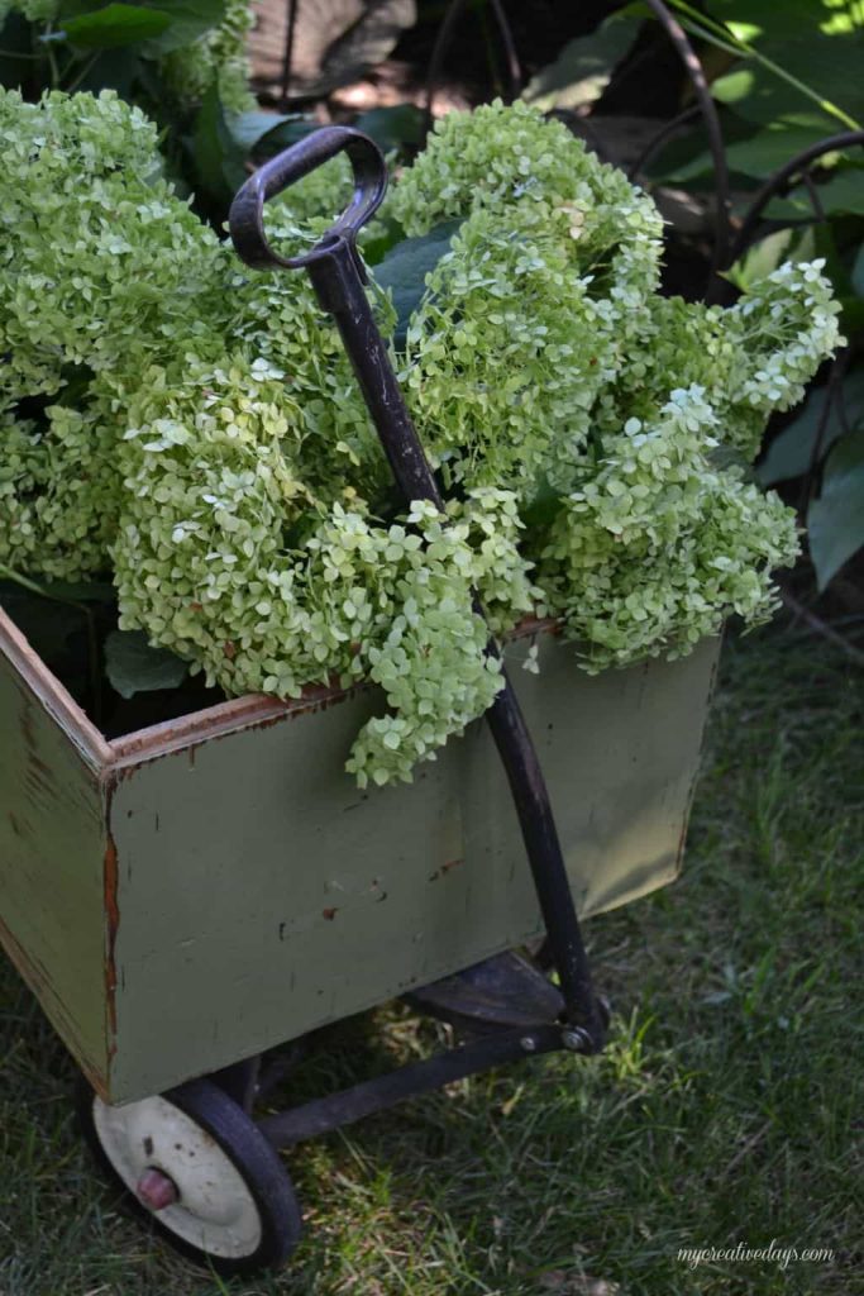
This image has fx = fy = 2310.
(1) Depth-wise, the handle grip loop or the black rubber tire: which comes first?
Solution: The handle grip loop is nearer the lens.
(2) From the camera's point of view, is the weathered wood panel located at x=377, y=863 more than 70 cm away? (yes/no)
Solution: yes
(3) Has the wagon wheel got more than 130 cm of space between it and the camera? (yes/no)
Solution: yes
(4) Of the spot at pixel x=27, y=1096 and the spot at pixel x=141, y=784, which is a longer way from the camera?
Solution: That would be the spot at pixel x=27, y=1096.
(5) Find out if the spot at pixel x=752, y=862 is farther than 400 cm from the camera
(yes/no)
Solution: no
